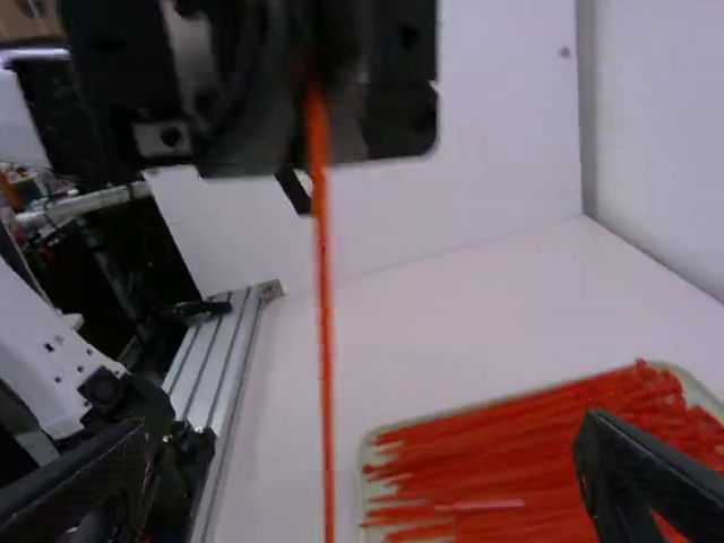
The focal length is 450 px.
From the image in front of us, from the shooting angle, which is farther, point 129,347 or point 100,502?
point 129,347

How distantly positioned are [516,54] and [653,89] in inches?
8.60

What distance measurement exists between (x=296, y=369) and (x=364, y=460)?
21.6 cm

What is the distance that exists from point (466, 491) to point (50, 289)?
199.8 cm

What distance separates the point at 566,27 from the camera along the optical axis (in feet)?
2.39

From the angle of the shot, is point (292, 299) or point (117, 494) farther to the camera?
point (292, 299)

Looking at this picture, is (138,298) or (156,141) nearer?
(156,141)

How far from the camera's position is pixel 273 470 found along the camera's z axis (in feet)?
1.70

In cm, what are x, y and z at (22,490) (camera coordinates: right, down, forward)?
(-5.0, 3.1, 6.4)

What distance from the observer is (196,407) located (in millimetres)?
599

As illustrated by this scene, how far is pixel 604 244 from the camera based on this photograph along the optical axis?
76.5 cm

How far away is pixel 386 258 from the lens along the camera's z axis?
2.886 feet

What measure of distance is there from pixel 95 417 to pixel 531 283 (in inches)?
24.23

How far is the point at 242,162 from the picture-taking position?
0.11 meters

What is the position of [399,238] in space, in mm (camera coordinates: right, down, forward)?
(71, -75, 863)

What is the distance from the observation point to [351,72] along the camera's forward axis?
0.349 feet

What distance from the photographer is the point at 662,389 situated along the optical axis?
0.47 metres

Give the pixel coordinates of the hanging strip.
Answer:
(324, 328)
